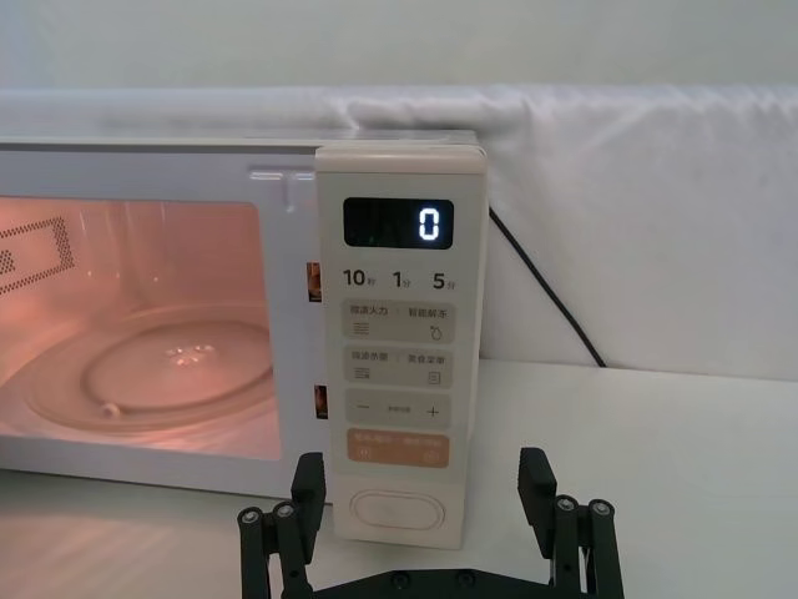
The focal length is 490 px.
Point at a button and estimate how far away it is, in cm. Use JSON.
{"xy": [400, 513], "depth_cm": 29.2}
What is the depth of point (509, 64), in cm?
51.8
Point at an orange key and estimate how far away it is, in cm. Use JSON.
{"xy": [400, 446], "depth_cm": 27.4}
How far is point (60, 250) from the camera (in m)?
0.496
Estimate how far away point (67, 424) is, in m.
0.357
